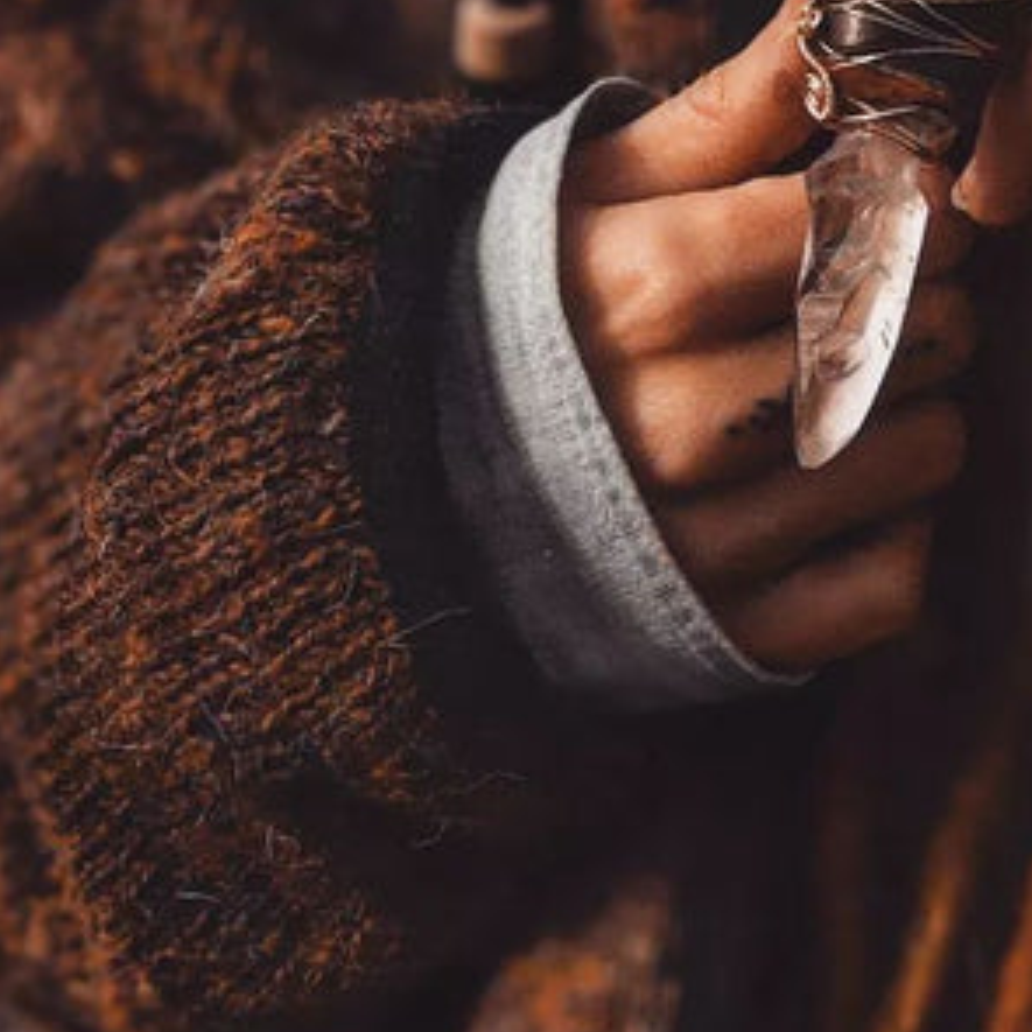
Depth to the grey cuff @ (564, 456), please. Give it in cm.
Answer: 38.3
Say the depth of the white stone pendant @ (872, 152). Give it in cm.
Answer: 34.1
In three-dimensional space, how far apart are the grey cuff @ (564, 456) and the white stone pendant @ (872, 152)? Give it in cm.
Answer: 7.5
